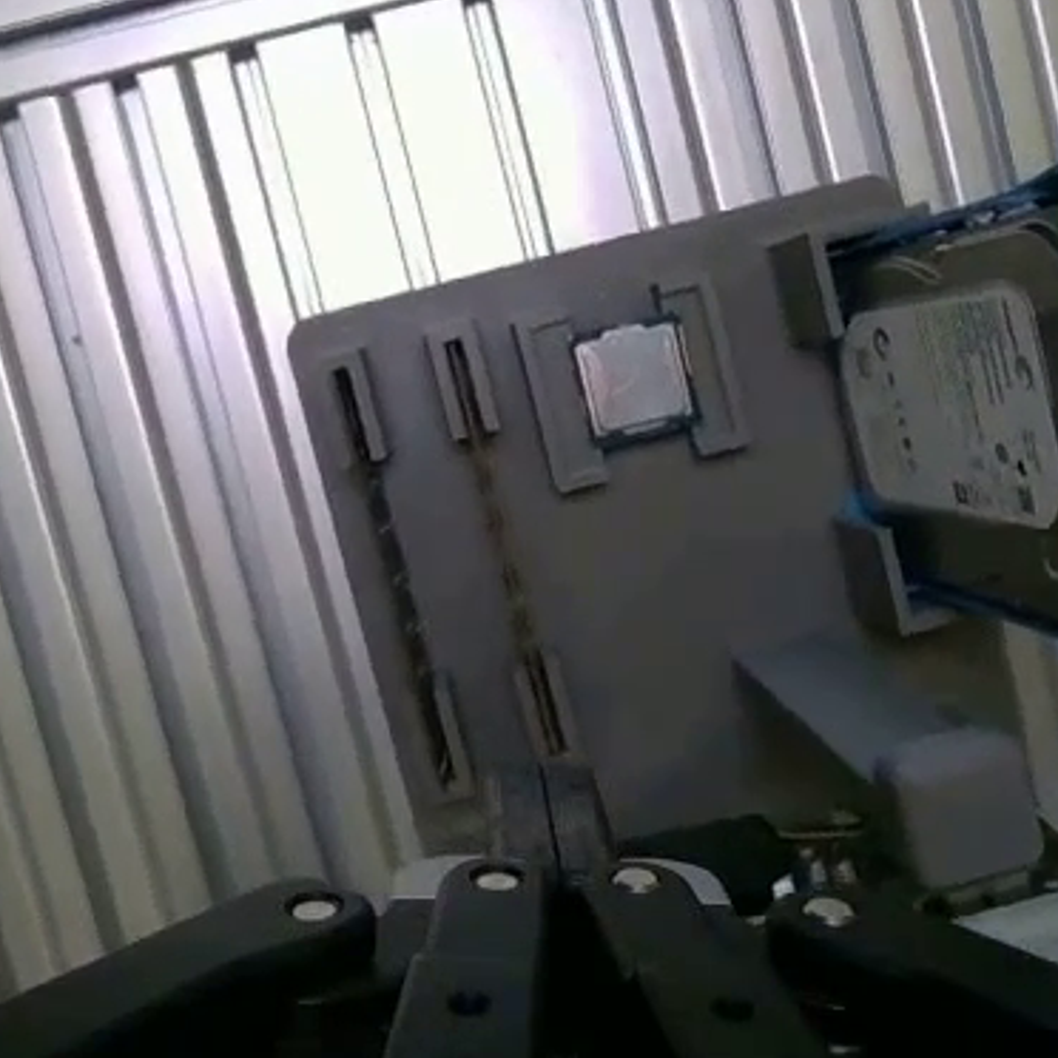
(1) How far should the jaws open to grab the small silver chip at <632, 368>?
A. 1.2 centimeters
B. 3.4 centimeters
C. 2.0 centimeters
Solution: B
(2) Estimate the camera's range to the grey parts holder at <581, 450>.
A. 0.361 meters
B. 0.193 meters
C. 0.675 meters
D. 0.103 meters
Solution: A
